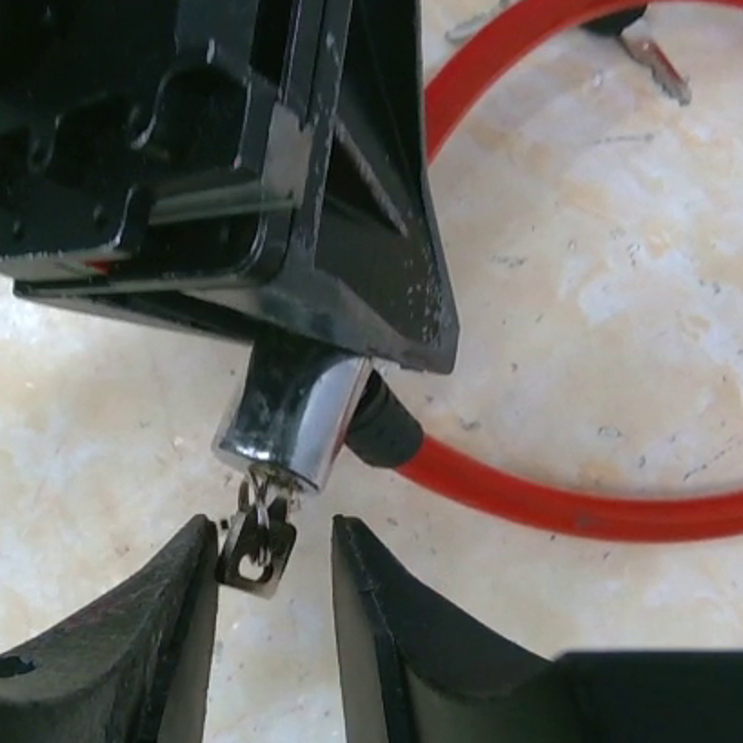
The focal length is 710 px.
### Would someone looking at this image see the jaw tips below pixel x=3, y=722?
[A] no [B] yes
A

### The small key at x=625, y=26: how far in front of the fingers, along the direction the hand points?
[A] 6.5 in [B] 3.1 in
A

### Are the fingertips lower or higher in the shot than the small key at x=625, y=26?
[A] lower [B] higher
A

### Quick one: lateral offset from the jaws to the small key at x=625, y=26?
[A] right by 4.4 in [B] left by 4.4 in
A

